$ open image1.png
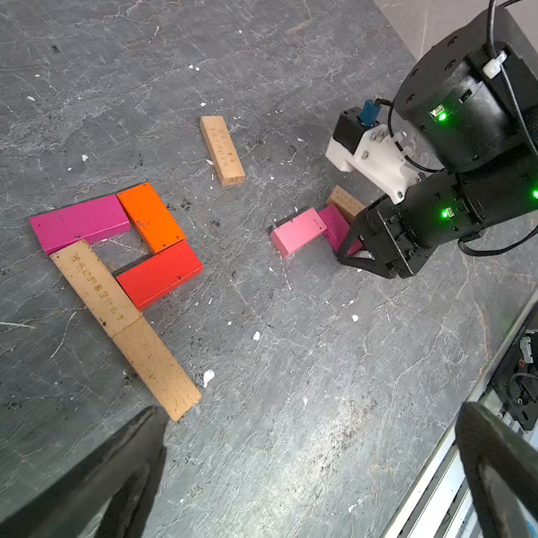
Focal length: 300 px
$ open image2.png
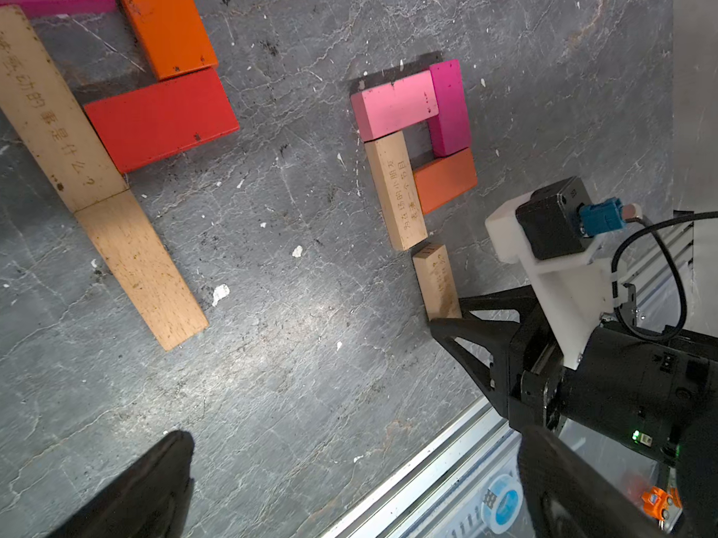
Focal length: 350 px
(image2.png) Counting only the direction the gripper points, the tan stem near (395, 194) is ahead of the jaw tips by 17.3 centimeters.
